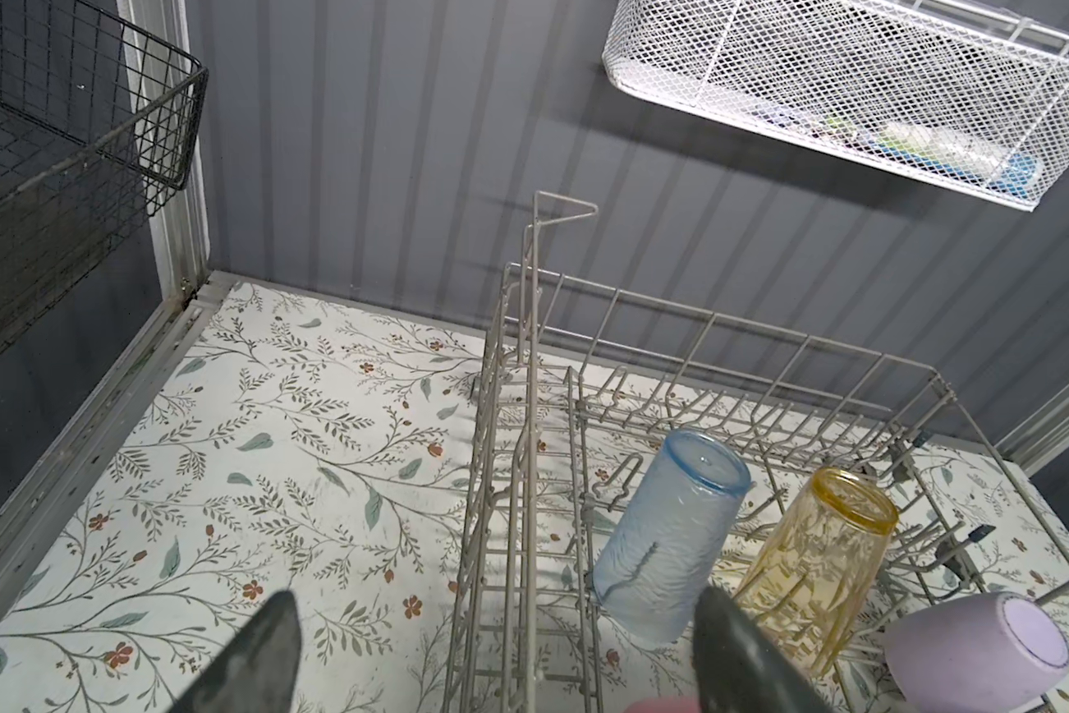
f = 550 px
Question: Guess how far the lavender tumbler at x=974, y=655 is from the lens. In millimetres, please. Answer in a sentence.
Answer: Along the camera's viewing axis, the lavender tumbler at x=974, y=655 is 417 millimetres out.

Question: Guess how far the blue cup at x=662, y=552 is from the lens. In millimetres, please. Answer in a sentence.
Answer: Along the camera's viewing axis, the blue cup at x=662, y=552 is 411 millimetres out.

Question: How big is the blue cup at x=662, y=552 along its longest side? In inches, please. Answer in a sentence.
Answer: From one end to the other, the blue cup at x=662, y=552 is roughly 6.1 inches.

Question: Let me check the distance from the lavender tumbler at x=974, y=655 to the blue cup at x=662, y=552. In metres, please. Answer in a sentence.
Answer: The 3D distance between the lavender tumbler at x=974, y=655 and the blue cup at x=662, y=552 comes to 0.251 metres.

